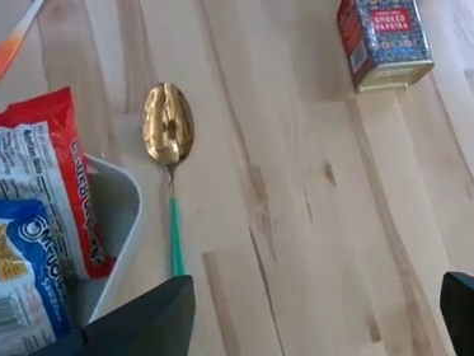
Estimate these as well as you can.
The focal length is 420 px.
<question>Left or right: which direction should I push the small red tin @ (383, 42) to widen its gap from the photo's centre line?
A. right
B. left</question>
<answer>A</answer>
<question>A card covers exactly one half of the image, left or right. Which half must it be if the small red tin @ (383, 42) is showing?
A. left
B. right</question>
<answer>A</answer>
